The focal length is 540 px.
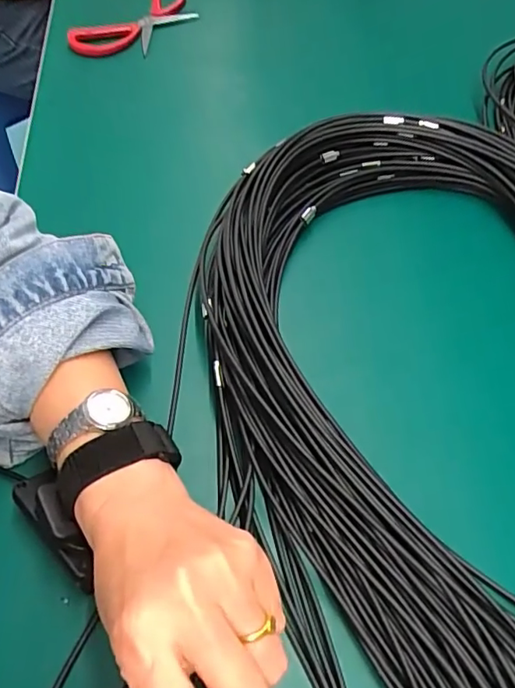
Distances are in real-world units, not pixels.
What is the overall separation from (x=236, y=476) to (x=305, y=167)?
0.273 meters

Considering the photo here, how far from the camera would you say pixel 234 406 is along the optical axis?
34.4 centimetres

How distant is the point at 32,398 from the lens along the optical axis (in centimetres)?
29.6

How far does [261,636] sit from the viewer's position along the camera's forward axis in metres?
0.205

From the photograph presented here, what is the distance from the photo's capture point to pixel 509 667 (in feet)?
0.938

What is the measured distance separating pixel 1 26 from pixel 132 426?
2.766 feet

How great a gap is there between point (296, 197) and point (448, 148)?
5.76 inches

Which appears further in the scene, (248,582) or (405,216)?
(405,216)

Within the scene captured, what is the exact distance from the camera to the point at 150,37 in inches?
23.67

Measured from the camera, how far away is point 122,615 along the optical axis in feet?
0.633

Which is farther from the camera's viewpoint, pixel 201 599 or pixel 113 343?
pixel 113 343

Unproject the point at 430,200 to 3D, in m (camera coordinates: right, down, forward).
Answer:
(0.151, -0.126, 0.471)

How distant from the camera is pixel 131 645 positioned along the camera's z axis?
0.189m

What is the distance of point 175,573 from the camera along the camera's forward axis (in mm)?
201

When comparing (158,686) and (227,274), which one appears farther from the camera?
(227,274)

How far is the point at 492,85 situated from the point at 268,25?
457 mm

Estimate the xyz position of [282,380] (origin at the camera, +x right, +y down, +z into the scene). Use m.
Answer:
(0.016, 0.023, 0.343)

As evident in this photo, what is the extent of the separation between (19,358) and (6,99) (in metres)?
0.848

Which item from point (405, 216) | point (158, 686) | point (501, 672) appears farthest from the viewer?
point (405, 216)

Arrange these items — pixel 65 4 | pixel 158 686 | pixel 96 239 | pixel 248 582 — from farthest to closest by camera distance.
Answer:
pixel 65 4 > pixel 96 239 > pixel 248 582 > pixel 158 686

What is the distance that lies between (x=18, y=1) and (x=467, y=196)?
2.479 ft

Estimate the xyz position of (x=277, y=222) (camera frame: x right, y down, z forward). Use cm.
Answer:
(1.6, -9.8, 43.6)

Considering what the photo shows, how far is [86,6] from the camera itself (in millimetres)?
870
